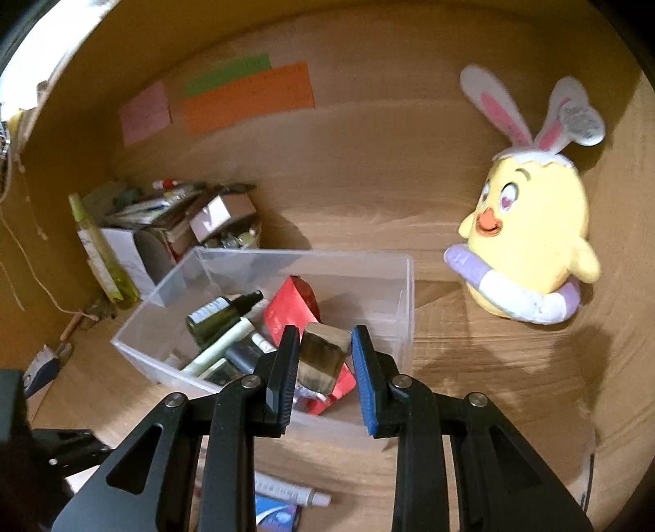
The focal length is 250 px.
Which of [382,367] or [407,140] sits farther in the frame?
[407,140]

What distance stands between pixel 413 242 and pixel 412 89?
0.688 ft

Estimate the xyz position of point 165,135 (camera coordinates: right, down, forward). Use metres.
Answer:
(-0.264, -0.229, 0.317)

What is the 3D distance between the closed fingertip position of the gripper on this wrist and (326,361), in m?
0.012

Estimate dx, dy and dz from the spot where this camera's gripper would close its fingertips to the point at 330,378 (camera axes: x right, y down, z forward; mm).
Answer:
(3, 18, -8)

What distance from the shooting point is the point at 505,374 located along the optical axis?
0.177m

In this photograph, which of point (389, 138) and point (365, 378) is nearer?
point (365, 378)

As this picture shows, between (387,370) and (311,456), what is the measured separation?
0.434 feet

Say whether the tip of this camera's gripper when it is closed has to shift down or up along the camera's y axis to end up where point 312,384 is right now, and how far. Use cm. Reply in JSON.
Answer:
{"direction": "down", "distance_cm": 2.2}

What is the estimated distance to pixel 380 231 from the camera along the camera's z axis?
13.71 inches

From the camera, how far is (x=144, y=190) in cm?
39.4

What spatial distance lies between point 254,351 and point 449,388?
0.587 feet

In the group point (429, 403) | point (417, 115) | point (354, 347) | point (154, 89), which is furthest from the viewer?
point (154, 89)

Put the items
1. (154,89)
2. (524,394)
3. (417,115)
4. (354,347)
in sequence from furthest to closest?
(154,89) > (417,115) > (524,394) > (354,347)

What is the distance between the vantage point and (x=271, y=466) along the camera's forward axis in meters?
0.153

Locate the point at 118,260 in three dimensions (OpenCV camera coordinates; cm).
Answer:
(-33.0, -1.8, 30.8)

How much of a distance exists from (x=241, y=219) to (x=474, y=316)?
0.326 meters

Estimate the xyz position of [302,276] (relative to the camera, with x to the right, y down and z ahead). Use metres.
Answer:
(-0.021, 0.005, 0.267)

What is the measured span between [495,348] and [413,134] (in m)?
0.256

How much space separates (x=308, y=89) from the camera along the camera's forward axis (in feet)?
0.819

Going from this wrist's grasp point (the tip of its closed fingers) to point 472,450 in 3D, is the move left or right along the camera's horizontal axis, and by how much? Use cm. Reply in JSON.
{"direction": "right", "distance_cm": 3.8}

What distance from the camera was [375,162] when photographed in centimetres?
29.1

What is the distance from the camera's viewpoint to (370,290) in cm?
25.5

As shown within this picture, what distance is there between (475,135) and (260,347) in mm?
339

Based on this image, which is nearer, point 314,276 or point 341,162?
point 314,276

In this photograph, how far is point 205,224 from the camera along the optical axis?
0.317 meters

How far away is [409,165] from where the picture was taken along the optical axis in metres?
0.282
